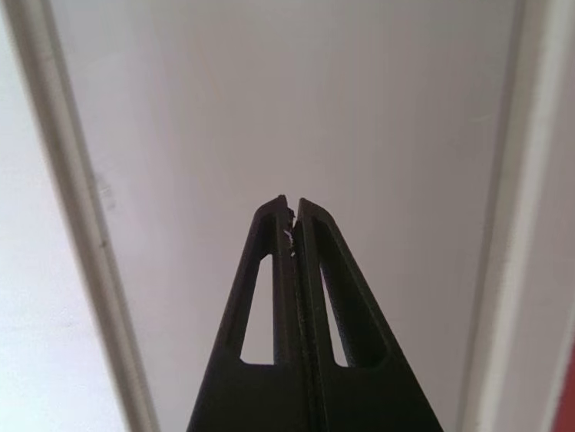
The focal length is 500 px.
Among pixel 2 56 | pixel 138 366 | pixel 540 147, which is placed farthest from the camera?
pixel 138 366

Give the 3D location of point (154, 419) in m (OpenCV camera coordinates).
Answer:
(-0.213, 0.325, 0.771)

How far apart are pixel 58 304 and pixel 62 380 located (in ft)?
0.424

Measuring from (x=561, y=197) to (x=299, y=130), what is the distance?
32.4cm

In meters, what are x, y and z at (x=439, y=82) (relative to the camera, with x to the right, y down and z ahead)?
(0.174, -0.154, 0.598)

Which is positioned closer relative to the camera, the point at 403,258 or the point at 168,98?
the point at 168,98

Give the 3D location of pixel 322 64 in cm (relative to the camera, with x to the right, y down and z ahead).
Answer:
(3.9, -17.2, 57.8)

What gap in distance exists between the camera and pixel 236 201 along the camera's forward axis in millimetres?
634

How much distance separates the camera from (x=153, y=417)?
77.0 cm

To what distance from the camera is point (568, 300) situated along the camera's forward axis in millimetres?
684

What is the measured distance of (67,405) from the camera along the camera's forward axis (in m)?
0.702

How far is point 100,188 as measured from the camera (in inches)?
23.99

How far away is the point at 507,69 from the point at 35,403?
30.32 inches

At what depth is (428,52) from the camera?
0.584 m

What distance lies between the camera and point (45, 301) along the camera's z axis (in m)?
0.629

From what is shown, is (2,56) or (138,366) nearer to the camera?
(2,56)

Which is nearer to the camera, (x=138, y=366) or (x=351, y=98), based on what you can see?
(x=351, y=98)

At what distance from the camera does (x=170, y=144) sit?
1.955 ft

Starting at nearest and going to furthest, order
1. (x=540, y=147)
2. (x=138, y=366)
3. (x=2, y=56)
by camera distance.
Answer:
(x=2, y=56)
(x=540, y=147)
(x=138, y=366)

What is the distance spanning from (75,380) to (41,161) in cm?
32.7

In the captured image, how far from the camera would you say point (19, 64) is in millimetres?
516

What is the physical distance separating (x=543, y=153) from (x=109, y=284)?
0.568m

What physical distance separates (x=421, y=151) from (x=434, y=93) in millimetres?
70
